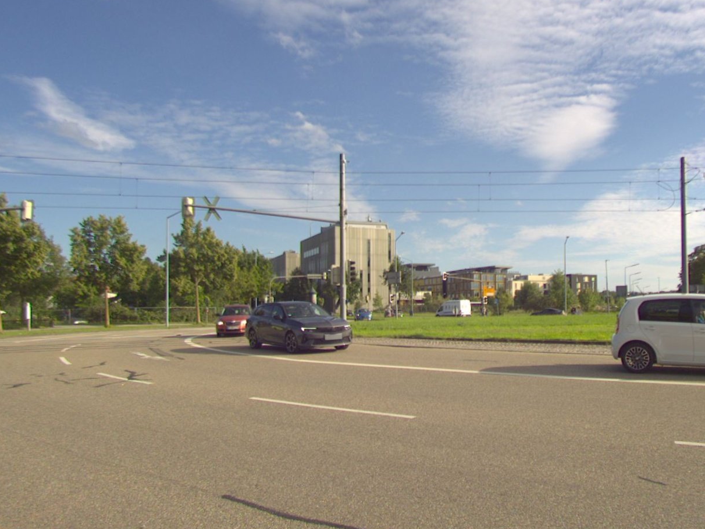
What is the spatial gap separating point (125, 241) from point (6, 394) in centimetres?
4214

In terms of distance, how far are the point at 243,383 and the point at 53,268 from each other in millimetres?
50591

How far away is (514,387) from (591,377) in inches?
70.6

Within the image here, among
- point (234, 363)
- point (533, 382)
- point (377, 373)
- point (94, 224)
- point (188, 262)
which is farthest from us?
point (188, 262)

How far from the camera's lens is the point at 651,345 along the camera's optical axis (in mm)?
10058

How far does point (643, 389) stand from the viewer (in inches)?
337

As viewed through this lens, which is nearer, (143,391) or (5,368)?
(143,391)

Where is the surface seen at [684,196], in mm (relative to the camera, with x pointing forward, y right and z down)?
(29080, 17404, -3473)

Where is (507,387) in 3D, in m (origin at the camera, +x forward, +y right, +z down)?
(9.22, 2.54, 1.95)

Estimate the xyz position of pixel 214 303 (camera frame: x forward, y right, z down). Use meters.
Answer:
(75.11, -17.14, 4.82)

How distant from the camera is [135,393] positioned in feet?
32.9

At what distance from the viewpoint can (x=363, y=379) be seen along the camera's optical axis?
35.0ft

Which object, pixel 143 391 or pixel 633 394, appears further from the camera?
pixel 143 391

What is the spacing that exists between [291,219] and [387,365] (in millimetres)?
17267

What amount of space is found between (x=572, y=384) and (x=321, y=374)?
16.3 ft

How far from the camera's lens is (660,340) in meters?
9.97

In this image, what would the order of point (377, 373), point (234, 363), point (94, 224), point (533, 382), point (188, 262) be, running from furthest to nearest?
point (188, 262) → point (94, 224) → point (234, 363) → point (377, 373) → point (533, 382)

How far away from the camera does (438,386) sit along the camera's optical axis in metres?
9.54

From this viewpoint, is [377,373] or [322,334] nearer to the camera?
[377,373]

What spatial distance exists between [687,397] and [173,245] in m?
55.3

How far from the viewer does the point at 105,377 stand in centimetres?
1267

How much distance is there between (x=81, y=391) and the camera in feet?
34.5

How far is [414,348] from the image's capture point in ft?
56.7
